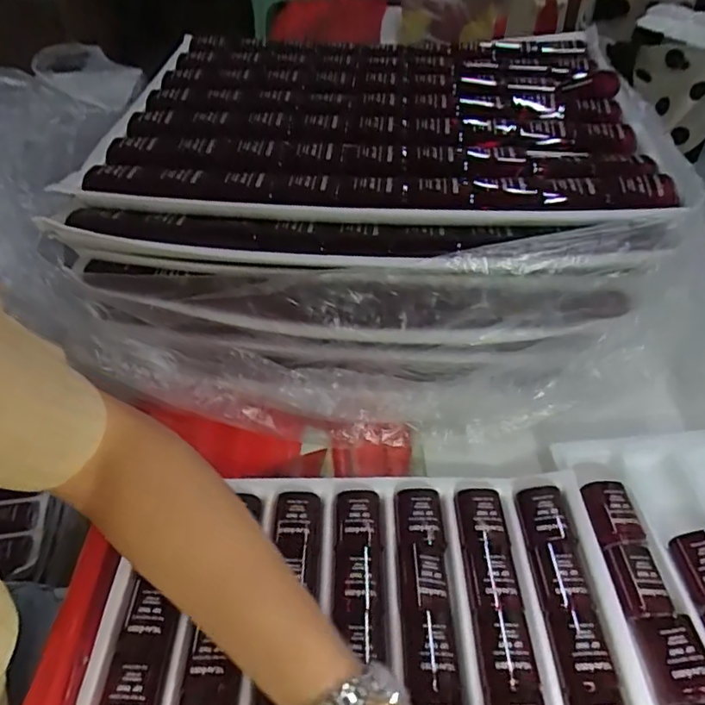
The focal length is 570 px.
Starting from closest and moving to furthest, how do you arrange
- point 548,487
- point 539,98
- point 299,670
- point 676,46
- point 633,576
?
point 299,670, point 633,576, point 548,487, point 539,98, point 676,46

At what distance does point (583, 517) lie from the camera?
1.232 feet

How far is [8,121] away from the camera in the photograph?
0.524m

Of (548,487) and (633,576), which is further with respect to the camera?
(548,487)

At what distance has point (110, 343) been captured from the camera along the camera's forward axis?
0.420m

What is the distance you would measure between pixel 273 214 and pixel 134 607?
0.251 metres

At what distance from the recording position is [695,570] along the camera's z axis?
34.9 centimetres

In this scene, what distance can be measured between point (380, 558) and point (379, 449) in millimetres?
91

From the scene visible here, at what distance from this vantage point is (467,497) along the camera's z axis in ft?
1.275

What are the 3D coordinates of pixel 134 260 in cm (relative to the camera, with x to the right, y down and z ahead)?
(-14.7, -6.2, 38.2)

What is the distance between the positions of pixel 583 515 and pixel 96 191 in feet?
1.228

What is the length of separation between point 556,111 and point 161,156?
0.291m

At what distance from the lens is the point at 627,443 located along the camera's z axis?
421 millimetres

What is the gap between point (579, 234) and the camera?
32.1cm

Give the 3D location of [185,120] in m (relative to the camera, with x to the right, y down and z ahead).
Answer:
(-0.123, -0.172, 0.421)

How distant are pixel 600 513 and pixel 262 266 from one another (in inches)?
10.80

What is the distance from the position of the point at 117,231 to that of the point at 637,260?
0.309 metres

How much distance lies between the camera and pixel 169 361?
1.402 feet

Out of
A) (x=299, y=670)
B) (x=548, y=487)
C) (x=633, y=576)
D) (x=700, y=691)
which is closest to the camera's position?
(x=299, y=670)

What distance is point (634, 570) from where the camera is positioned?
13.61 inches

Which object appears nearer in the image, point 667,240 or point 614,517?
point 667,240

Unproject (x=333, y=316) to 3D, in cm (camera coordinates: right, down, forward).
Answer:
(-1.3, -2.3, 37.1)
